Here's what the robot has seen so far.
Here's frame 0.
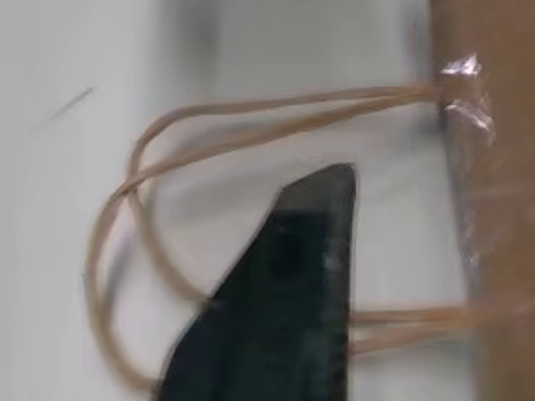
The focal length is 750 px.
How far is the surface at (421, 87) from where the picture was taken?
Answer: 22.4 centimeters
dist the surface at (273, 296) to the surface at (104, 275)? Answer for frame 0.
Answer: 13.9 centimeters
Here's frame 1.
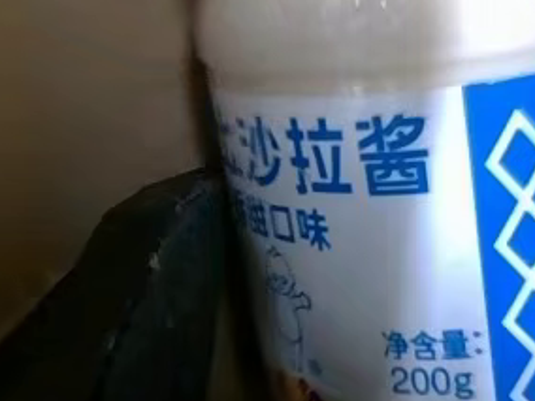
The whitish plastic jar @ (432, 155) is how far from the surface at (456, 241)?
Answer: 0.9 centimeters
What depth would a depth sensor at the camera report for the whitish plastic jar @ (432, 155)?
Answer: 6.8 centimeters
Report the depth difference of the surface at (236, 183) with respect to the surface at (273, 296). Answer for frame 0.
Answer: 14.4 centimeters
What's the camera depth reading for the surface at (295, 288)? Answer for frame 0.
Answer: 7.2 centimeters
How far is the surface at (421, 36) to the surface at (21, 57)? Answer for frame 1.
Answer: 5.1 centimeters
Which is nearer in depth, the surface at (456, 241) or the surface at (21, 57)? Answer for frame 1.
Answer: the surface at (456, 241)
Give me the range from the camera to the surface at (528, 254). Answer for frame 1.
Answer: 7.1 centimeters
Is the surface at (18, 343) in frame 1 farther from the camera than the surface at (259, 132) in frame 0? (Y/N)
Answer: N
